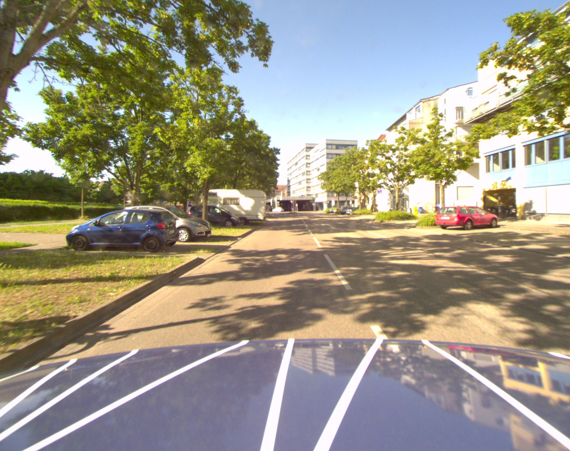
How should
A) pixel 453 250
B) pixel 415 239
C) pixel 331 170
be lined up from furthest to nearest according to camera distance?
pixel 331 170 > pixel 415 239 > pixel 453 250

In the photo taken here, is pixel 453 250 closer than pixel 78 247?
No

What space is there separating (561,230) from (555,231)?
74cm

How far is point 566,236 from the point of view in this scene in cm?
1205

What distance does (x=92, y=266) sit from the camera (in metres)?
7.06

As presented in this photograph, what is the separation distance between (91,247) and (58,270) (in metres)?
2.42

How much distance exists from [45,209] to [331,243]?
2808 centimetres

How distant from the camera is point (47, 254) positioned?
848cm

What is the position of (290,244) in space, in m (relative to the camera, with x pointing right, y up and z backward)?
(0.28, -0.82, -11.71)

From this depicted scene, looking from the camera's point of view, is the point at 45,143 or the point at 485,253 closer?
the point at 485,253

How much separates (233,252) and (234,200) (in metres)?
12.1

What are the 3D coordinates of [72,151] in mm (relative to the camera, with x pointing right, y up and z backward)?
(-13444, 4718, -16574)

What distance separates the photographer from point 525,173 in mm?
19300

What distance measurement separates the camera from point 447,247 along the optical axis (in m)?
10.3

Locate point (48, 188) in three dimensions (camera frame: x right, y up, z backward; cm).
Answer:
(-4170, 655, -4676)

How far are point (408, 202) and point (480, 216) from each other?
2677cm

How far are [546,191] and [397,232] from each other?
1187 cm

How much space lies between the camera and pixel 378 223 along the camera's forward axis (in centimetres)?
2459

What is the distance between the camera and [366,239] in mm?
12906

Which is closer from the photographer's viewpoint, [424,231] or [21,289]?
[21,289]

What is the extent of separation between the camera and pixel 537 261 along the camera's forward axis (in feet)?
25.5

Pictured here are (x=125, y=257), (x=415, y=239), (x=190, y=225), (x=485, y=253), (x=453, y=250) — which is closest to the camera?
(x=125, y=257)

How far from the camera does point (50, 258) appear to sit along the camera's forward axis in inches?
310
